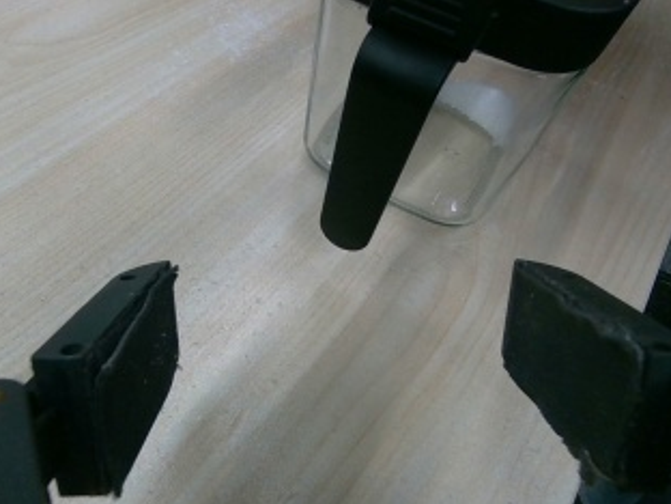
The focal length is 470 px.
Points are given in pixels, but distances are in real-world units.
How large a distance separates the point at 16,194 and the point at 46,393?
117mm

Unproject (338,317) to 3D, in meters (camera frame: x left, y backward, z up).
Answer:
(-0.001, -0.143, -0.020)

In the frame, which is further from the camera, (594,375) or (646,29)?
(646,29)

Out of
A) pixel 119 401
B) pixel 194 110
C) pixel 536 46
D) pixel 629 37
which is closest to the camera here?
pixel 119 401

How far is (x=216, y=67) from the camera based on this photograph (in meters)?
0.197

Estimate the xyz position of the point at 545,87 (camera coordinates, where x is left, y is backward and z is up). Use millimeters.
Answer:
(-55, -127, 44)

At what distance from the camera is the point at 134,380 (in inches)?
2.79

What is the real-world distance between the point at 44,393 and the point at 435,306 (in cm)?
11.5

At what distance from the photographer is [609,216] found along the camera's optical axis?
18.3 cm

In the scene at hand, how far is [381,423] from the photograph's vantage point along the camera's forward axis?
0.127 meters

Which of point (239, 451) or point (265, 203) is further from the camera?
point (265, 203)

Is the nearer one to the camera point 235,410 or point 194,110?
point 235,410

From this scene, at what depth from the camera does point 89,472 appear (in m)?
0.062

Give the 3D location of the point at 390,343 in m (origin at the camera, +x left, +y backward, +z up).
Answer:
(-0.016, -0.141, -0.027)

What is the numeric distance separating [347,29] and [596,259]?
11.7 cm

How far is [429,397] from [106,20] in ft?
0.679

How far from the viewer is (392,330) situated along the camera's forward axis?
0.469ft

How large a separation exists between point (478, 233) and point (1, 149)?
6.75 inches

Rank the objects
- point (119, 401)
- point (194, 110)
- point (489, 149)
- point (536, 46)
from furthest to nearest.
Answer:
point (194, 110), point (489, 149), point (536, 46), point (119, 401)

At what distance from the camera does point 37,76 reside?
0.585 ft

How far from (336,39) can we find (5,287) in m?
0.120

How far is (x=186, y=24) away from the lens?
0.211 meters

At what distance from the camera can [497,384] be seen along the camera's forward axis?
13.9 cm
